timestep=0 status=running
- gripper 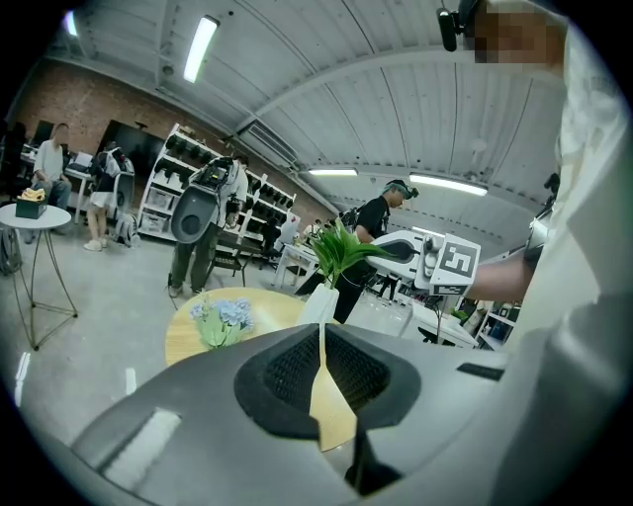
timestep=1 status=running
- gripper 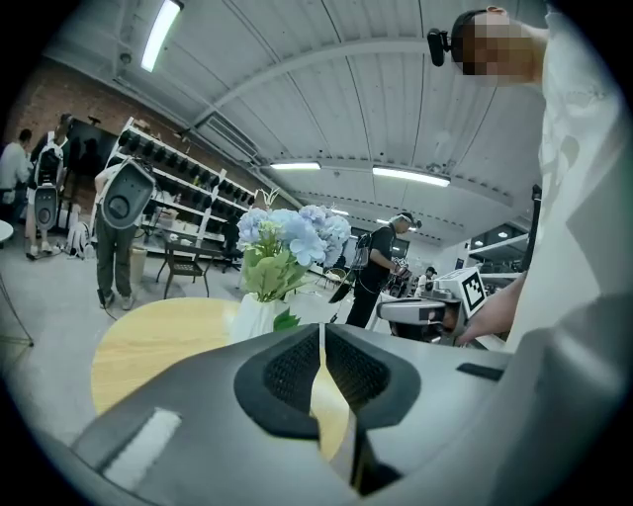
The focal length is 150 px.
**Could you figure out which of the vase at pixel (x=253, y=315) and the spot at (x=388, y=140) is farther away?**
the spot at (x=388, y=140)

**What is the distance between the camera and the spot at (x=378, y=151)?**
about 2.111 meters

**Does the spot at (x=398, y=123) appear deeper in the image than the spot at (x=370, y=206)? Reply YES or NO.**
NO

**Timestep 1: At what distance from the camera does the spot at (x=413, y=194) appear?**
about 2.871 meters

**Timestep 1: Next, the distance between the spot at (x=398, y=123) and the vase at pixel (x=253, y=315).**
about 2.381 meters

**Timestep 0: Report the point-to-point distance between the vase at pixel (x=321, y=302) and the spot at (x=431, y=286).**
about 0.199 meters

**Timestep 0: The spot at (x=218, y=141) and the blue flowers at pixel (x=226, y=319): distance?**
about 3.646 meters

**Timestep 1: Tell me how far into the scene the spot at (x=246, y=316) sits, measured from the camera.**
about 0.198 meters

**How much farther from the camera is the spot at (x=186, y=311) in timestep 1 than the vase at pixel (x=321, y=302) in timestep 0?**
0.062 meters

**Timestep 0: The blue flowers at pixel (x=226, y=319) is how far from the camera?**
about 0.284 meters

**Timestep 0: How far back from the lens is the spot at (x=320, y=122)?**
about 2.010 meters

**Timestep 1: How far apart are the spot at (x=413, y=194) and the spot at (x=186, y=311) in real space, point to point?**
about 3.827 meters

